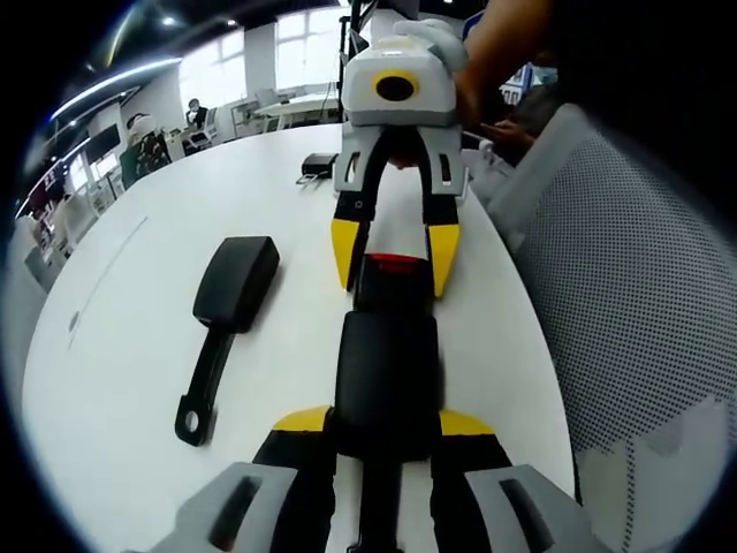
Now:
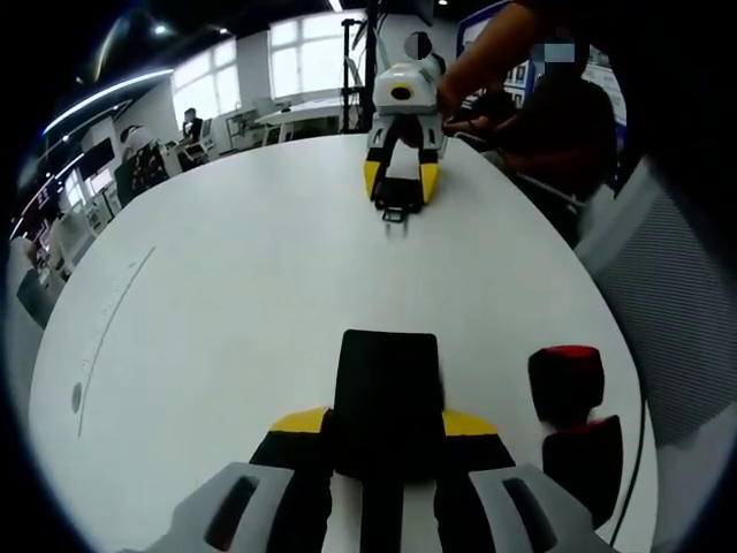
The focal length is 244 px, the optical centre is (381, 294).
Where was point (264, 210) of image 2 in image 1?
[229, 179]
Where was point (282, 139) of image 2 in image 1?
[280, 129]
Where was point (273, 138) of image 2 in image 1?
[272, 129]
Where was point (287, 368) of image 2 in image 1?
[204, 263]
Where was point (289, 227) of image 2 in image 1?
[240, 189]
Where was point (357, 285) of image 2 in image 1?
[264, 218]
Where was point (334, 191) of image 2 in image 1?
[282, 165]
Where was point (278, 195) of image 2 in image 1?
[243, 169]
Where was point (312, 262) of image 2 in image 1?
[244, 207]
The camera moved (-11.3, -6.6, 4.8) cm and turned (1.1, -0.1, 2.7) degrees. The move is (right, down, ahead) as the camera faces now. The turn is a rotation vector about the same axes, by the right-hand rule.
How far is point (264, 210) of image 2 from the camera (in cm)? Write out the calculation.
Match in image 1: (229, 179)
Lens distortion: too large to triangulate
Depth ~ 27.6 cm
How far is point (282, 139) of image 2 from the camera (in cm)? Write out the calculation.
Match in image 1: (280, 129)
Lens distortion: too large to triangulate
Depth ~ 157.5 cm
